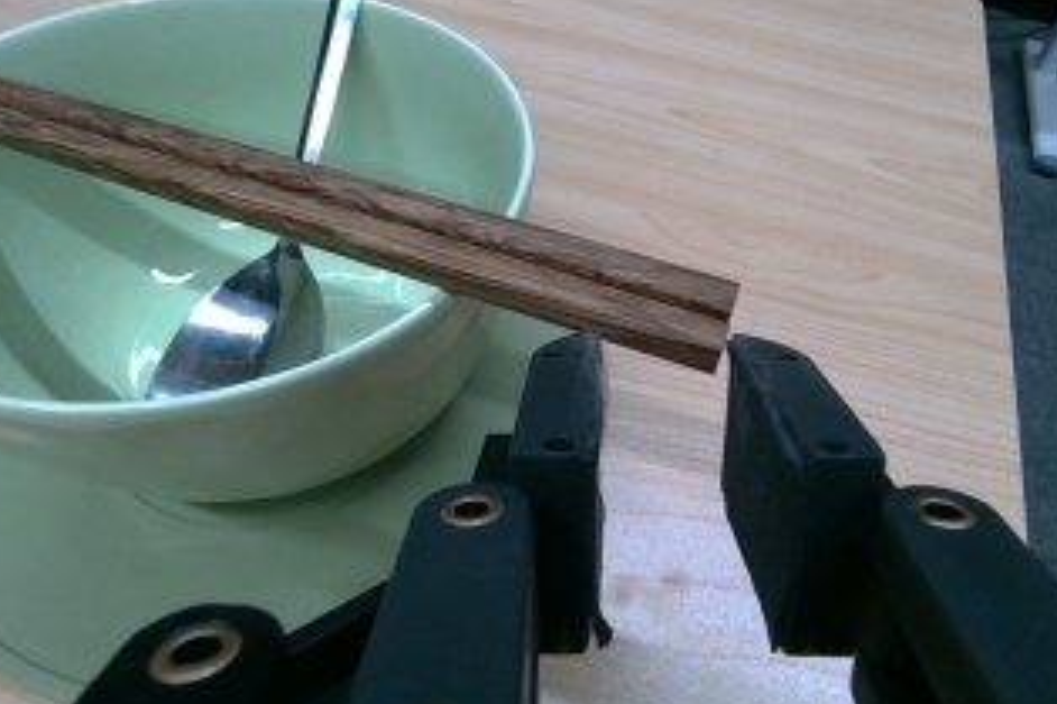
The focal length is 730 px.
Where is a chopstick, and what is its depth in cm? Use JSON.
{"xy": [550, 274], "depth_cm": 9.7}
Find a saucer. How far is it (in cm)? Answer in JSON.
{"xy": [58, 557], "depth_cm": 15.0}
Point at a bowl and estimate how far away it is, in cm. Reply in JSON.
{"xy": [58, 267], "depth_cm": 16.3}
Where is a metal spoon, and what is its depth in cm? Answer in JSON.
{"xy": [250, 331], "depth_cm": 15.5}
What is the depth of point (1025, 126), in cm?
148.8
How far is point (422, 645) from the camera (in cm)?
5.4
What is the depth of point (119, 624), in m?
0.143
